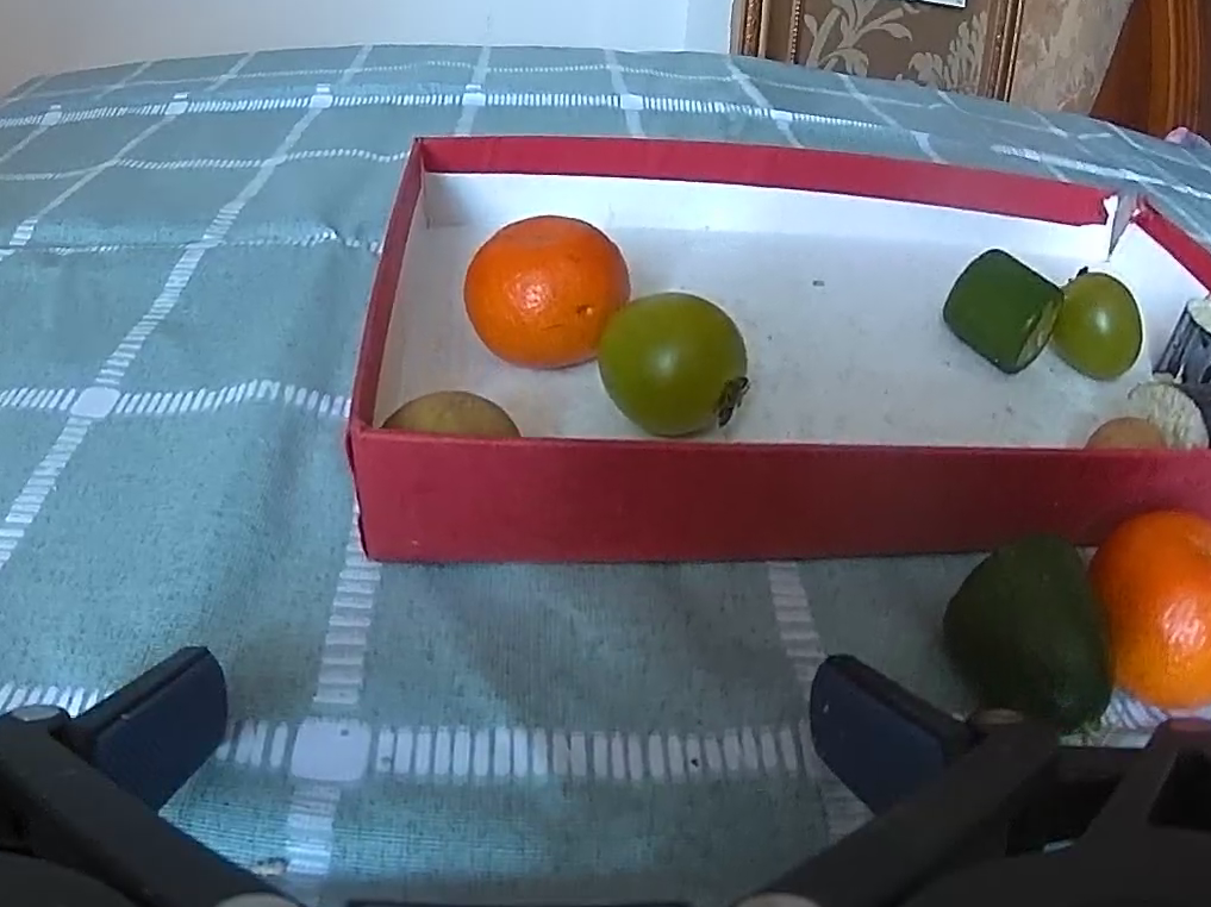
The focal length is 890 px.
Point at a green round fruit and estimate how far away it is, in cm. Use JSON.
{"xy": [672, 357], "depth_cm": 20.0}
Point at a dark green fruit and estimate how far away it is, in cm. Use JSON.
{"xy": [1022, 631], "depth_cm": 14.1}
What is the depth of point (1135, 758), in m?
0.081
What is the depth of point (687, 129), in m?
0.456
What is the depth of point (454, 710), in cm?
15.3
